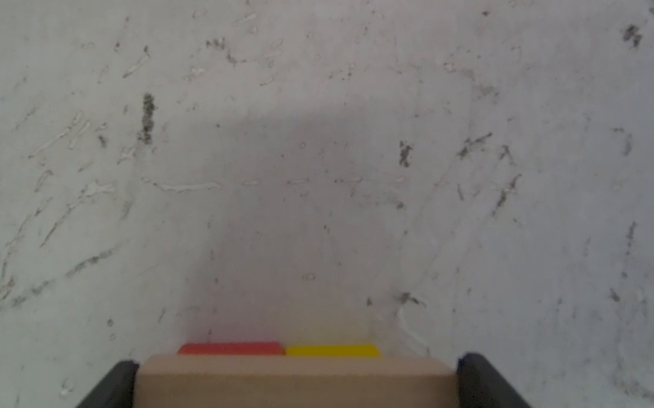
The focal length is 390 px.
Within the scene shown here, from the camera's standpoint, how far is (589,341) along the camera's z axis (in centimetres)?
13.9

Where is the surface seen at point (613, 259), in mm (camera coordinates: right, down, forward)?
(93, 16, 142)

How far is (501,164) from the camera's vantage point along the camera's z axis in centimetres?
13.7

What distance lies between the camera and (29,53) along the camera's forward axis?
0.114 m

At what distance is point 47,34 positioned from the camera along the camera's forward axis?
0.115 metres

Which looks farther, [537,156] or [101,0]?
[537,156]

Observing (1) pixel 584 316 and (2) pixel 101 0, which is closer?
(2) pixel 101 0

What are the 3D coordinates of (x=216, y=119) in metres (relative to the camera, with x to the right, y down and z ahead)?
(-0.036, -0.026, 0.123)

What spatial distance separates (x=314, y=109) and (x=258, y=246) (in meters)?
0.045

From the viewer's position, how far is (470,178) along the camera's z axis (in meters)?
0.135

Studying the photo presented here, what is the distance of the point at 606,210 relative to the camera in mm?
142

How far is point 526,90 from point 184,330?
13.4 cm

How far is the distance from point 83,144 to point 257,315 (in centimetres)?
7.3

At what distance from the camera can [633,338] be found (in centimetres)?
14.2

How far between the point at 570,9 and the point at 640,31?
0.027 metres

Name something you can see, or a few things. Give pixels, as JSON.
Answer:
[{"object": "red block", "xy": [228, 348]}, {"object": "striped yellow block", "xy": [332, 351]}]

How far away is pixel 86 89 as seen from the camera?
4.61 inches
